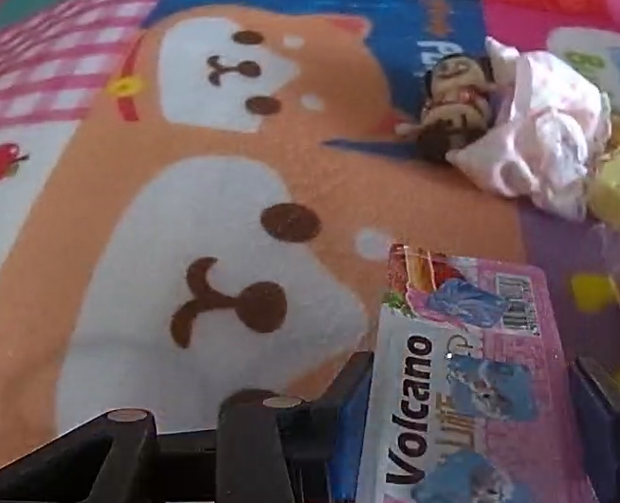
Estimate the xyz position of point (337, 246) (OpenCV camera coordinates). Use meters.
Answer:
(0.010, -0.002, 0.262)

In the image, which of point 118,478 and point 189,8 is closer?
point 118,478

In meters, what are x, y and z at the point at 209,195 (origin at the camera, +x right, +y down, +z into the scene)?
(-0.039, -0.021, 0.276)

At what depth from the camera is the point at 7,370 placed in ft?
0.71

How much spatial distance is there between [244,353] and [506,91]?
0.15 m

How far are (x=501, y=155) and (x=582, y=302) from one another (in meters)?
0.07

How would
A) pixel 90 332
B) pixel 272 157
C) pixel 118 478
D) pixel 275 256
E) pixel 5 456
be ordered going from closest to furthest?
1. pixel 118 478
2. pixel 5 456
3. pixel 90 332
4. pixel 275 256
5. pixel 272 157

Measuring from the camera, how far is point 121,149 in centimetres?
29.6

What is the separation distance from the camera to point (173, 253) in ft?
0.83

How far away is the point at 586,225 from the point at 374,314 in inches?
4.27

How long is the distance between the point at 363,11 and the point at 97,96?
169 mm

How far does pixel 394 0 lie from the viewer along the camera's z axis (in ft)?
1.37

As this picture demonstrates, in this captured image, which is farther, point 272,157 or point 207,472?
point 272,157

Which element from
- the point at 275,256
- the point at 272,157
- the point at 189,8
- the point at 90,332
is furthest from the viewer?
the point at 189,8

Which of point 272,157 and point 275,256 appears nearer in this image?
point 275,256

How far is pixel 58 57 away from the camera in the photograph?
0.36 metres

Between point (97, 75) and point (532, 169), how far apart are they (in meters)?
0.22

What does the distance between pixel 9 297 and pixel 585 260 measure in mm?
220

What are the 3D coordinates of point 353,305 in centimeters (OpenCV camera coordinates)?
(1.4, 1.8, 24.2)

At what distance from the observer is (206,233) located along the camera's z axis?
0.26 m

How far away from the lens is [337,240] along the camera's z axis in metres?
0.27

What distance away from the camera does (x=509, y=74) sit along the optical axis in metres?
0.27

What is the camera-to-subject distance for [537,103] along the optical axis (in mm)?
265
